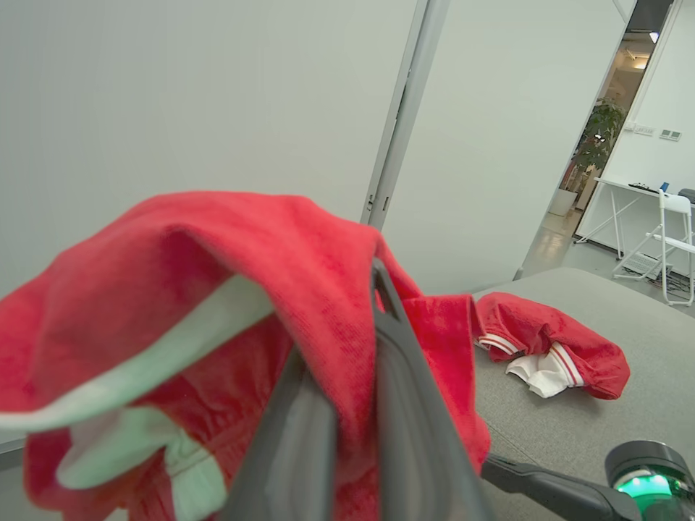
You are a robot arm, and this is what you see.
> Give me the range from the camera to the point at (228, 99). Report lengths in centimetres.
49.7 centimetres
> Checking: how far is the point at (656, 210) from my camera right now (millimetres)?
3302 millimetres
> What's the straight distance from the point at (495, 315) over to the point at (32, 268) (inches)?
25.2 inches
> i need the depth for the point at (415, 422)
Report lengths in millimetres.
62 millimetres
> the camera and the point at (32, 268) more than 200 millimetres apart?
yes
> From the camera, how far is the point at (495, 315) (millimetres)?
532 millimetres
